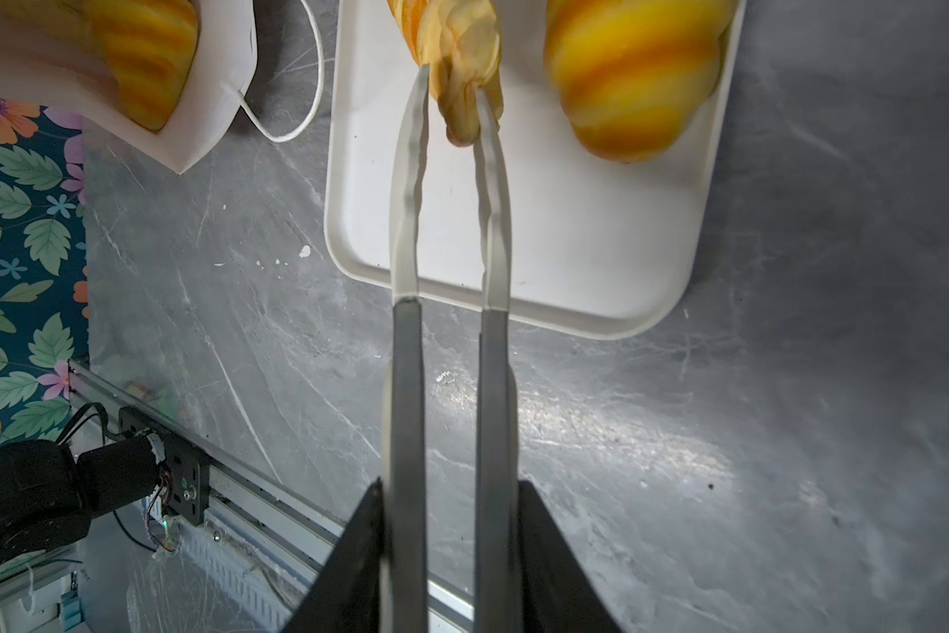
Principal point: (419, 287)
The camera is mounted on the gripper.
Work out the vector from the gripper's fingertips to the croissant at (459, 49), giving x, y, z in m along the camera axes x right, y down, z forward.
(0.005, -0.125, 0.034)
